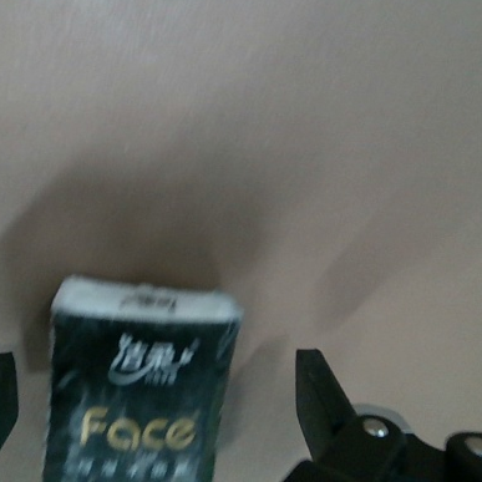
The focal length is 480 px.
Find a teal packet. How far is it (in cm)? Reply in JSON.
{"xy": [142, 351], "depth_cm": 13.0}
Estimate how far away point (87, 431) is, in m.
0.14
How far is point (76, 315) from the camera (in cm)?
12.6
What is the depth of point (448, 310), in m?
0.17
